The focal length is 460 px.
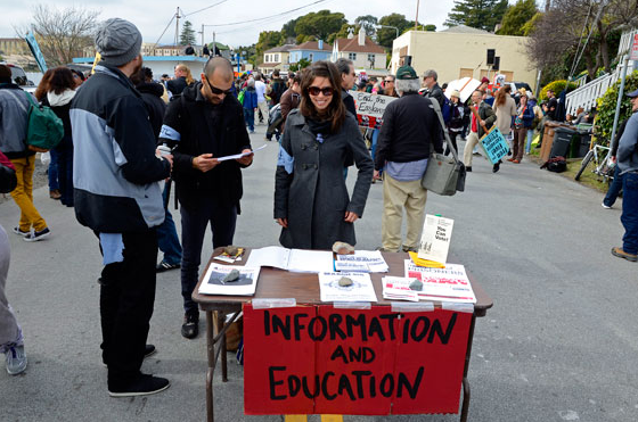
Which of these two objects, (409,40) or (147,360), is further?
(409,40)

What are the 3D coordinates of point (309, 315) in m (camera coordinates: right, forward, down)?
(-0.05, 2.34, 0.53)

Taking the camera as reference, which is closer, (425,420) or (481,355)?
(425,420)

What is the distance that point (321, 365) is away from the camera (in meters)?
2.46

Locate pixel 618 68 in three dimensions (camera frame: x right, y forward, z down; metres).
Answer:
(9.22, 14.23, -4.39)

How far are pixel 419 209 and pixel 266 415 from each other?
3094 mm

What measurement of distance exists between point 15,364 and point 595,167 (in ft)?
37.8

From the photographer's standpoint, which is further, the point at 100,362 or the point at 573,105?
the point at 573,105

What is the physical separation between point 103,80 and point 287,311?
5.08 feet

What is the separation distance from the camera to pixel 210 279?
249cm

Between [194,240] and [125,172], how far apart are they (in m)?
1.12

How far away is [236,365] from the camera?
3.30 metres

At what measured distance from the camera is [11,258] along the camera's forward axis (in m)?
5.07

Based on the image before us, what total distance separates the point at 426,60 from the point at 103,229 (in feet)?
132

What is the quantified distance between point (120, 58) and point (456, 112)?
10222mm

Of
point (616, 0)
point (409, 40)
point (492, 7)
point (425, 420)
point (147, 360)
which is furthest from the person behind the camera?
point (492, 7)

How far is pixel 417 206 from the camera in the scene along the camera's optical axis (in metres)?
5.20

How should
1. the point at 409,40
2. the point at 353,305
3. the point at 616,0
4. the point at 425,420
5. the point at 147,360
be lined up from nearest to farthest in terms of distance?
the point at 353,305, the point at 425,420, the point at 147,360, the point at 616,0, the point at 409,40

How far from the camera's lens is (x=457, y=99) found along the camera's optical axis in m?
12.9

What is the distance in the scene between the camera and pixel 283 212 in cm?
354

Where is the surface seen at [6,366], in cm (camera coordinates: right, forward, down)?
(-212, 316, 106)

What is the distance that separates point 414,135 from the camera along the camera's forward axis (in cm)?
491

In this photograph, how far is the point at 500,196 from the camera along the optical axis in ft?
29.0
